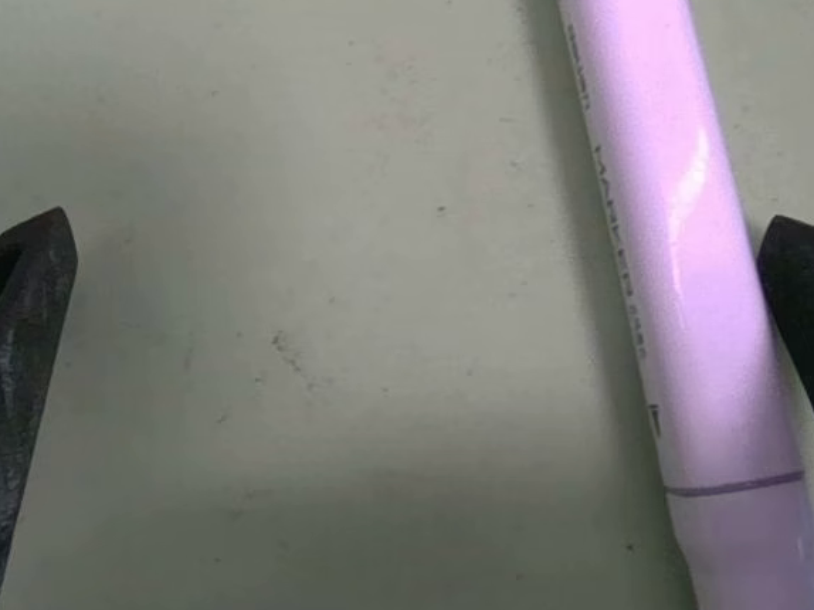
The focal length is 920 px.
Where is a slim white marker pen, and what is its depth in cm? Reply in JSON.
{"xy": [708, 361], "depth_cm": 11.4}
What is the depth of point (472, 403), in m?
0.126
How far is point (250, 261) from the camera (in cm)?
13.2
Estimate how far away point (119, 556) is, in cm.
12.6
